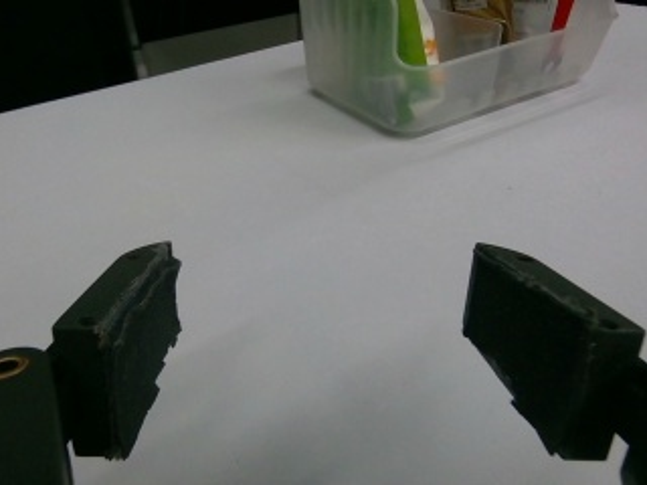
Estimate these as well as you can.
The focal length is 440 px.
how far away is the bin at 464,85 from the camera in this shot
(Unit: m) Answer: Approximately 0.31 m.
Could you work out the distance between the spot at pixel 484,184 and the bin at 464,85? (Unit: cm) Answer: Approximately 8 cm.
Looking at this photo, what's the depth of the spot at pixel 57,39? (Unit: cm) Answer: Approximately 119 cm.
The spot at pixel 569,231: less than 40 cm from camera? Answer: Yep.
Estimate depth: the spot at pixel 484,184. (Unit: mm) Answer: Approximately 269 mm.
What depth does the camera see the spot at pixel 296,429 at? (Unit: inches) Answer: Approximately 6 in.
